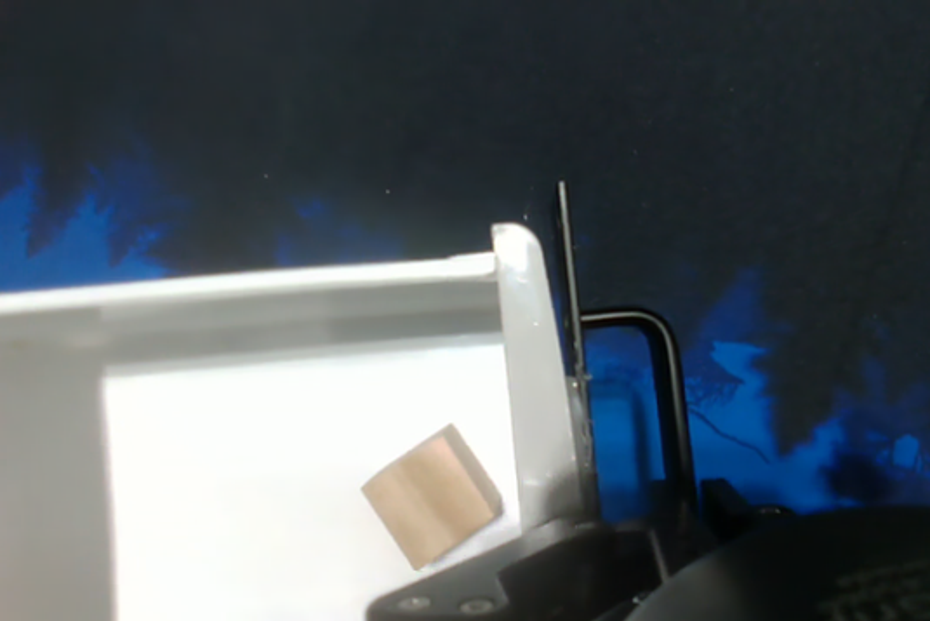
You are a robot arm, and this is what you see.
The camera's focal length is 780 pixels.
How wide should I open the fingers to get around the wooden block? -> 3.3cm
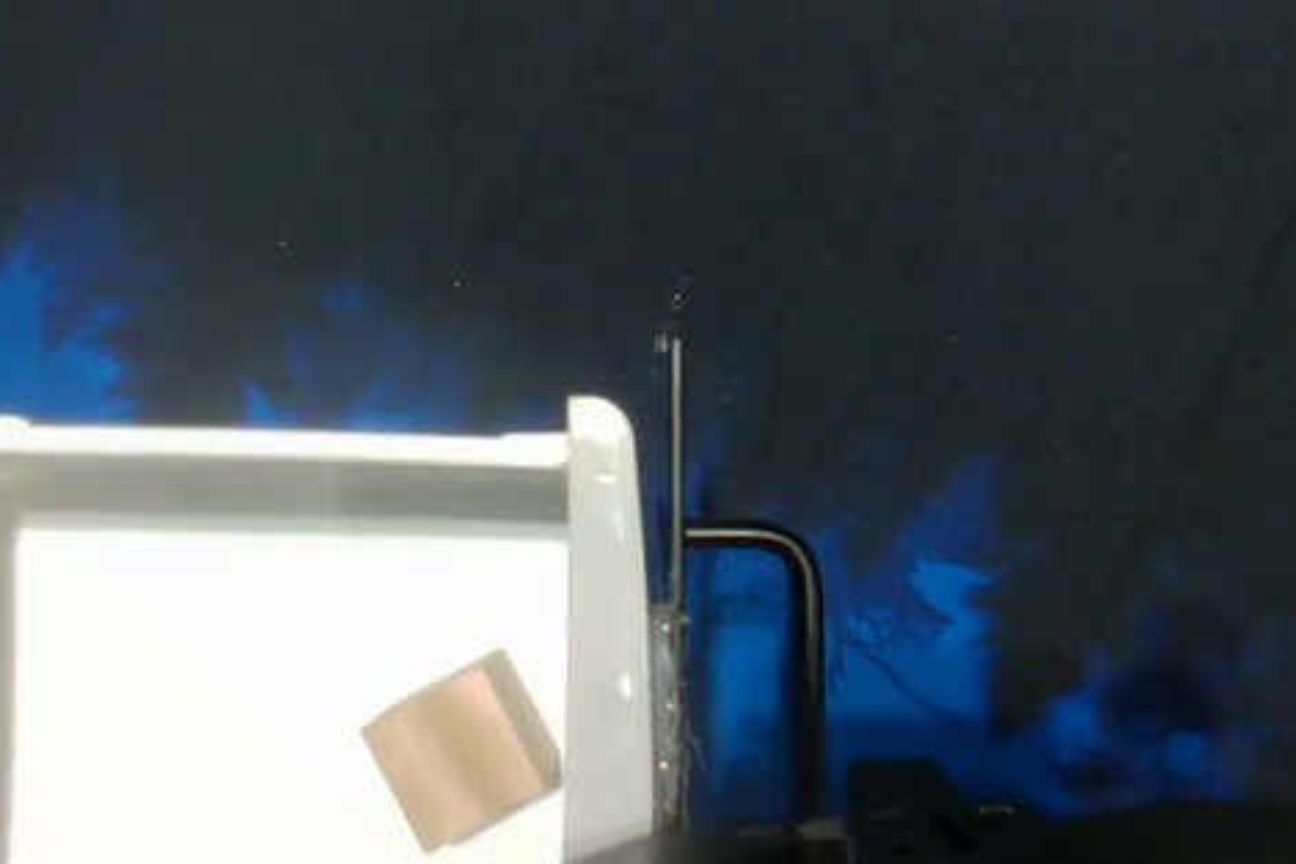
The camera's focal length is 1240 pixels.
How wide should I open the fingers to get around the tan block? -> 3.5cm
